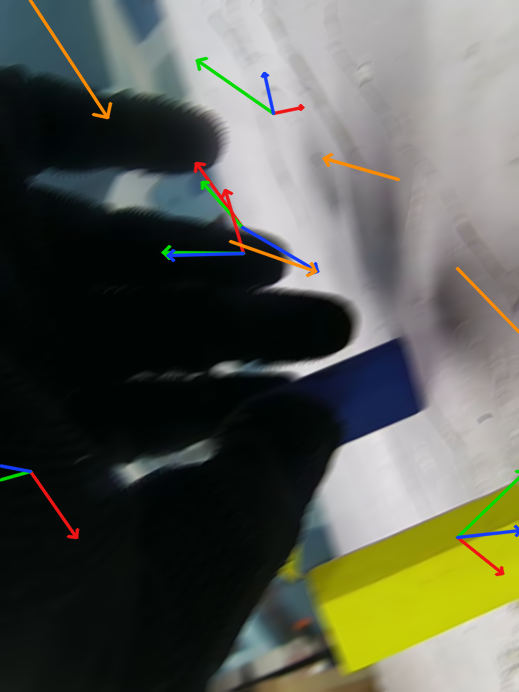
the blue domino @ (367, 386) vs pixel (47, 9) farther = pixel (47, 9)
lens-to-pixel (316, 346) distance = 0.107 m
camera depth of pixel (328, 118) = 0.109 m
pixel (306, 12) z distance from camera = 0.098 m
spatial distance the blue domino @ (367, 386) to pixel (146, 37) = 0.502 m
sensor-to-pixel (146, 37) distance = 0.459 m
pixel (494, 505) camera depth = 0.066 m
